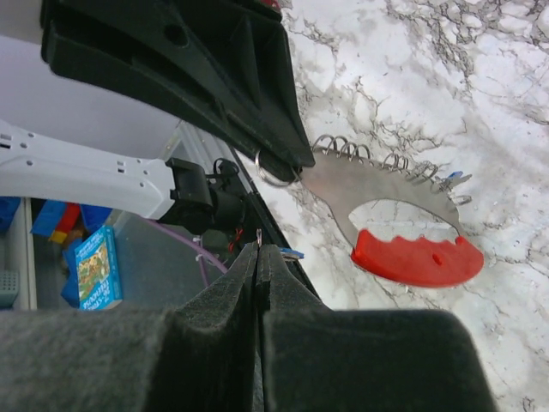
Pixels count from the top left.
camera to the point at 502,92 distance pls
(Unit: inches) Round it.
13 inches

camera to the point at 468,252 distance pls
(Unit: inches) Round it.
8 inches

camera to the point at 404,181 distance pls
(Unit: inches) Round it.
8 inches

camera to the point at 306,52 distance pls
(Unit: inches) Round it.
20 inches

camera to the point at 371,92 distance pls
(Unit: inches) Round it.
17 inches

